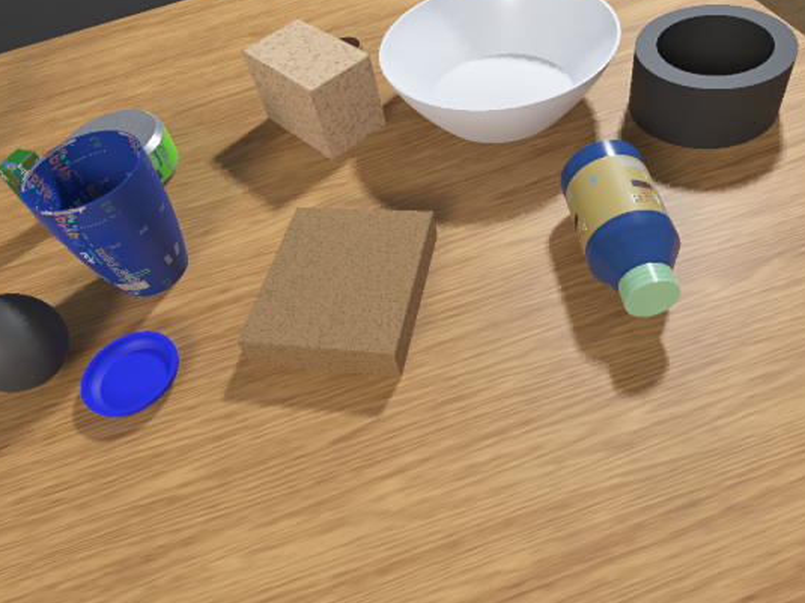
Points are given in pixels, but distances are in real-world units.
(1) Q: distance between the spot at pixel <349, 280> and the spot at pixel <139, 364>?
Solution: 14.3 cm
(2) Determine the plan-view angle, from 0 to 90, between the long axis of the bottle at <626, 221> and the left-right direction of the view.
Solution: 85 degrees
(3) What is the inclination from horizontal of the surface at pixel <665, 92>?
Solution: 90 degrees
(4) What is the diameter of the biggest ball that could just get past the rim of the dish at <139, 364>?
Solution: 5.4 cm
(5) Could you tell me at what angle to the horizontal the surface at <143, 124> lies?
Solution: 1 degree
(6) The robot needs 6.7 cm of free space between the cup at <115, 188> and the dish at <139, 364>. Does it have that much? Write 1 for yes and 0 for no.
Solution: 0
